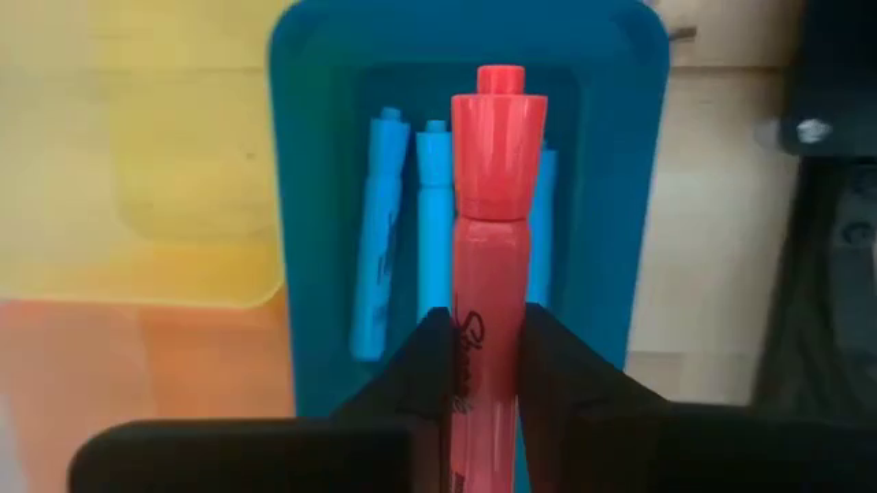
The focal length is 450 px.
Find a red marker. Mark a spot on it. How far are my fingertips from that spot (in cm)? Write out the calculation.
Where the fingertips would meet: pixel (477, 325), depth ≈ 10.9 cm
Red marker: pixel (489, 206), depth ≈ 9.0 cm
Forward = object depth − fingertip depth = 9.0 − 10.9 = -1.9 cm
Right of the fingertips ≈ 0.1 cm
Down from the fingertips ≈ -2.7 cm
Distance = √(forward² + right² + down²) = √((-1.9)² + 0.1² + (-2.7)²) = 3.3 cm
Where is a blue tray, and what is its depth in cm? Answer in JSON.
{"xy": [322, 163], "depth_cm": 17.0}
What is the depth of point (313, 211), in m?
0.165
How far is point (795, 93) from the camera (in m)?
0.170
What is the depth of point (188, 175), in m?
0.225
